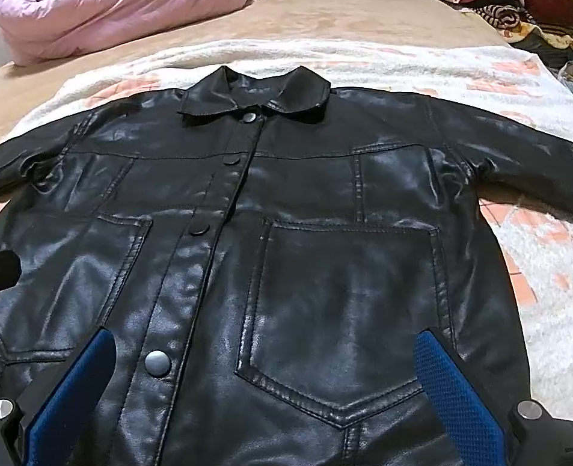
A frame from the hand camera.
Euclidean the spot at pixel (303, 187)–the spot at pixel (82, 215) (inches): 8
the spot at pixel (377, 175) distance from lens (inches): 13
the spot at pixel (397, 157) camera range (inches): 13
the spot at pixel (311, 55) z-depth (inches): 25
the spot at pixel (432, 193) distance from viewpoint (inches): 12
depth order the spot at pixel (534, 24) vs the spot at pixel (82, 215) - farther: spot at pixel (534, 24)
